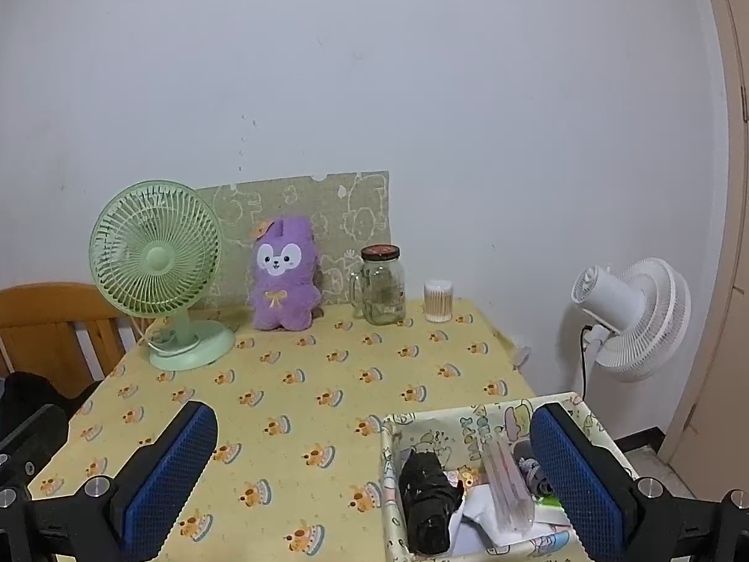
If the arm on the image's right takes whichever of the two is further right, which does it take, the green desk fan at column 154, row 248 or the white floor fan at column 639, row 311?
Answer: the white floor fan
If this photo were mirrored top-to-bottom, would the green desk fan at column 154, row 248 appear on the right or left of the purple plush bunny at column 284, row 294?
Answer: left
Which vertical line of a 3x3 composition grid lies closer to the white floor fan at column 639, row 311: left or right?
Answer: right
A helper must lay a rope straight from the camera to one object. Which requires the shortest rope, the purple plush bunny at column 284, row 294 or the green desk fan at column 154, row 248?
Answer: the green desk fan
